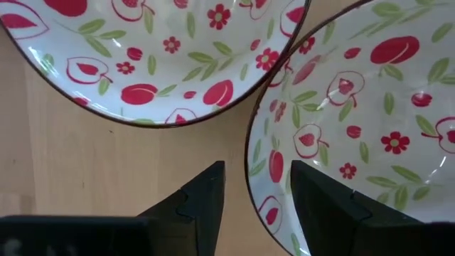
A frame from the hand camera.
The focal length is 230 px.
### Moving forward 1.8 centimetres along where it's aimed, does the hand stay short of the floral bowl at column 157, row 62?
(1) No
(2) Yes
2

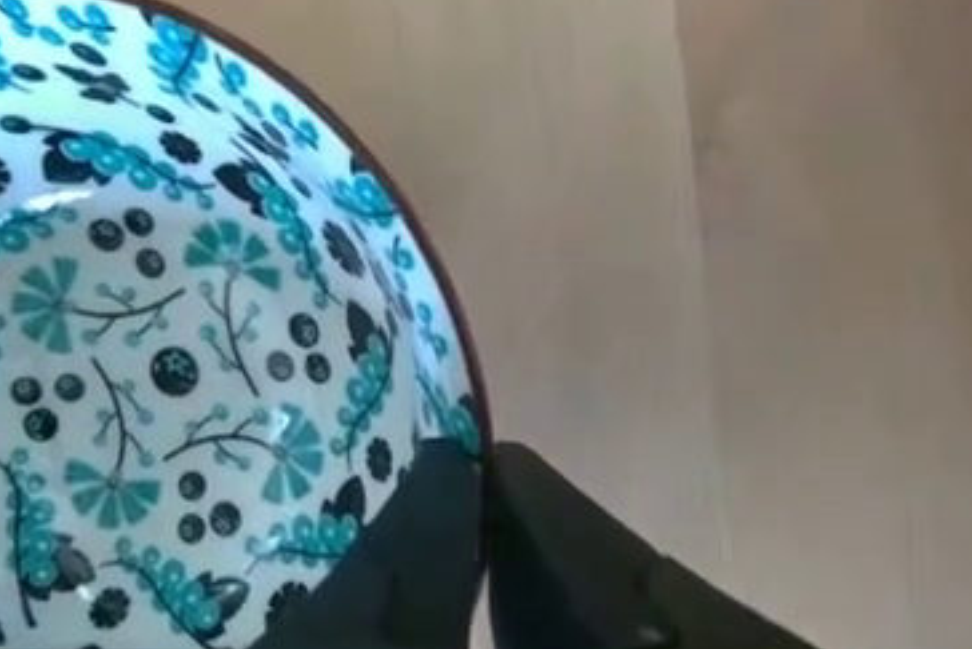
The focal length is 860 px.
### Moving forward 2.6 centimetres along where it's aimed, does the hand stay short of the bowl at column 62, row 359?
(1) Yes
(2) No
1

